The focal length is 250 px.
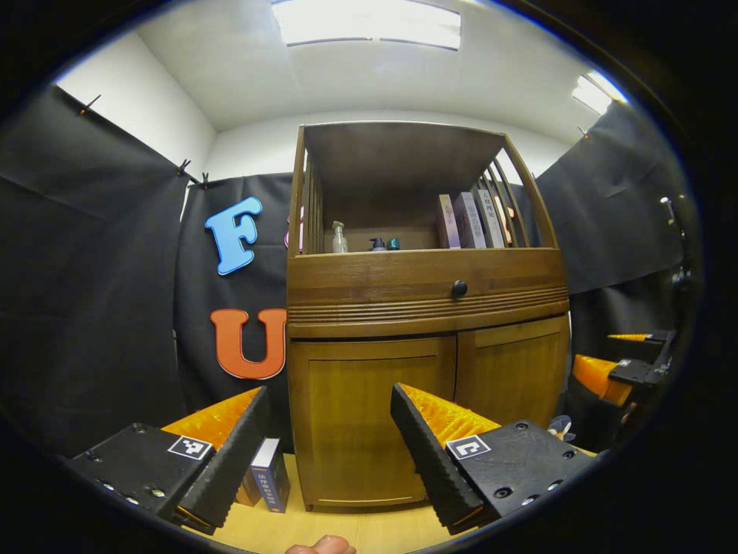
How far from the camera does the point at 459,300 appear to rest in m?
0.399

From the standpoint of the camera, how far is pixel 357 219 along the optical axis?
870 mm

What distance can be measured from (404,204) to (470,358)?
69.2 cm

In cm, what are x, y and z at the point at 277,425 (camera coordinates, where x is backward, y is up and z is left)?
(-74.9, -66.1, 33.7)

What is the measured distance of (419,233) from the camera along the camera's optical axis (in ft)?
2.863

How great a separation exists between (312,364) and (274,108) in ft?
8.212

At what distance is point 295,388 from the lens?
1.168ft

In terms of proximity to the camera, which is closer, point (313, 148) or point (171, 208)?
point (313, 148)

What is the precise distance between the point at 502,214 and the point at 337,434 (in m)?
0.805

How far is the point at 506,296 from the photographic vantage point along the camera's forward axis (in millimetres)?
401

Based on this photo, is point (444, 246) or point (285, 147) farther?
point (285, 147)

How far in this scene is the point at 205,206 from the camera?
927 mm

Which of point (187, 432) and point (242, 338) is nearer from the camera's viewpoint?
point (187, 432)

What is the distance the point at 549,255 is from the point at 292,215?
551mm

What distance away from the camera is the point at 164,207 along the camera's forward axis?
2.311ft

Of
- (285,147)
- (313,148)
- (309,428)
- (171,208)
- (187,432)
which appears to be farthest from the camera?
(285,147)

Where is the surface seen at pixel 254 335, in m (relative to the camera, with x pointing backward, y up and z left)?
(-0.828, -0.253, 0.424)

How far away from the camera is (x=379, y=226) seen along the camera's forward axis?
34.24 inches

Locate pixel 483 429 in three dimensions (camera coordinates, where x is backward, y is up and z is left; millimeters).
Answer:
(-81, -76, -54)

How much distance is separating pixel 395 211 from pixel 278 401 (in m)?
0.922

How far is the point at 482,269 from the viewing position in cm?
41.4

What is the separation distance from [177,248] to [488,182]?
1.245 meters

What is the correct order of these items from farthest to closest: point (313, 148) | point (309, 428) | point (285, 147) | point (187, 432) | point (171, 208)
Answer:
point (285, 147) → point (171, 208) → point (313, 148) → point (309, 428) → point (187, 432)
